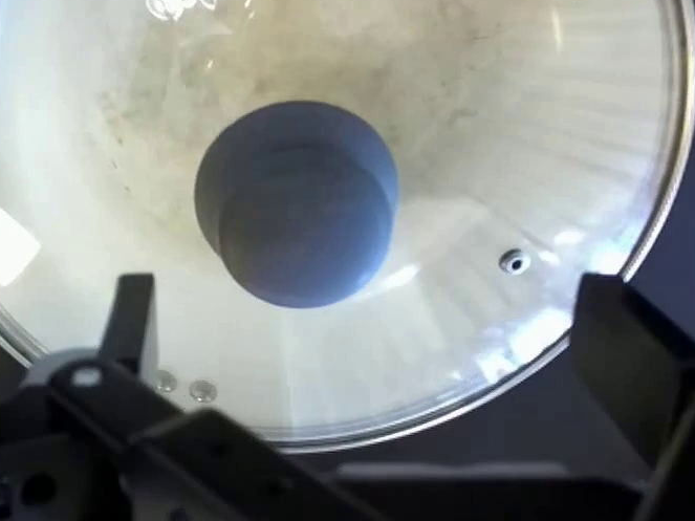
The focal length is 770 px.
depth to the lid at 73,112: 0.313 m
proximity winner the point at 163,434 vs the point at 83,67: The point at 163,434
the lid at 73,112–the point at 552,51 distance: 0.193 m
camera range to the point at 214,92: 0.319 m
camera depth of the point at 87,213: 0.341 m
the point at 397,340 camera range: 0.366 m
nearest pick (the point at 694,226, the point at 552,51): The point at 552,51
